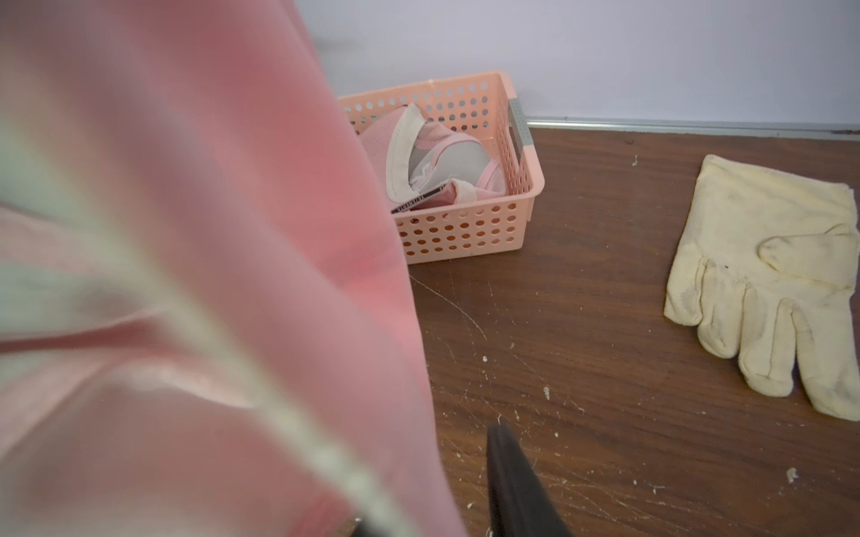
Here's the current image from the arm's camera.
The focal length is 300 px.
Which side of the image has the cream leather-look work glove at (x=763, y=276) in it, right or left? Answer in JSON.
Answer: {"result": "right"}
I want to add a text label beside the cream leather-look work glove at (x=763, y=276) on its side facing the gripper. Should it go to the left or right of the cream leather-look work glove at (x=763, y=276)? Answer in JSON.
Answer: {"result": "left"}
